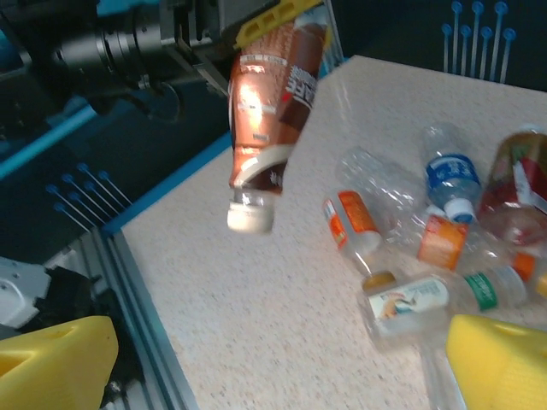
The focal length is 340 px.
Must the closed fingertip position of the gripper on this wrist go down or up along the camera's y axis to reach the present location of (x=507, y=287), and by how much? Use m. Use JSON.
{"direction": "down", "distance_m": 0.044}

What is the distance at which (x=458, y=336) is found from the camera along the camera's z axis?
8.8cm

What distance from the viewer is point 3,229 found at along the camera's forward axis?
2.141 feet

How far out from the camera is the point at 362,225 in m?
0.425

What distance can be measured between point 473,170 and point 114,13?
42.5 centimetres

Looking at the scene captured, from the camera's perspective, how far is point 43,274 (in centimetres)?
42.1

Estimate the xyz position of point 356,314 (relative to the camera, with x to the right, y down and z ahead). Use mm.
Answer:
(102, 132, 413)

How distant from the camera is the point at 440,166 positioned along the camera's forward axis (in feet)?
1.428

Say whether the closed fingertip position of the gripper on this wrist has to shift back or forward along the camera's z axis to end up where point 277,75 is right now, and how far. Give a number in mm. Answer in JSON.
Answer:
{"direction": "forward", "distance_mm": 116}

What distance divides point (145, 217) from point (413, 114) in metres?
0.571

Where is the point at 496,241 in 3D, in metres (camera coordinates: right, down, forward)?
(0.251, 0.037, 0.376)

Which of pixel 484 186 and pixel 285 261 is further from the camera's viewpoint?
pixel 285 261

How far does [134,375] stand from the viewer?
46.2cm

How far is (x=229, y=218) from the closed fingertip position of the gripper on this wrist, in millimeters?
142

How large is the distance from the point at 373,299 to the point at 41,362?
1.094ft

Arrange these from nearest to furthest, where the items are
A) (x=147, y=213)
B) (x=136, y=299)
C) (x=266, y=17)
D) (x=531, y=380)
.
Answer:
1. (x=531, y=380)
2. (x=266, y=17)
3. (x=136, y=299)
4. (x=147, y=213)

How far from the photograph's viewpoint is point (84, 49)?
0.230m

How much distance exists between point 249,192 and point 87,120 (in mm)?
581

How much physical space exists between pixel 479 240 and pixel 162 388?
0.433 metres

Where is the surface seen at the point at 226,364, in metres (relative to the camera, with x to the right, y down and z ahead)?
(-0.062, 0.201, 0.429)

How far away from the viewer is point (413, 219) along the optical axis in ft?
1.320

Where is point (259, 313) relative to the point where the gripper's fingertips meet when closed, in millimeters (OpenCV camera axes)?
(-23, 111, 368)

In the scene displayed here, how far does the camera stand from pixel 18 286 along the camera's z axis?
38.6 cm

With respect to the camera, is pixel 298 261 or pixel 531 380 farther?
pixel 298 261

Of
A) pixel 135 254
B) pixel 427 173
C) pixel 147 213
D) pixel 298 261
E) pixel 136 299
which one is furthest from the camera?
pixel 147 213

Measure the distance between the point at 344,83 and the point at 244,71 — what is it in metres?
0.622

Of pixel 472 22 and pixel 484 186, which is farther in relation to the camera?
pixel 472 22
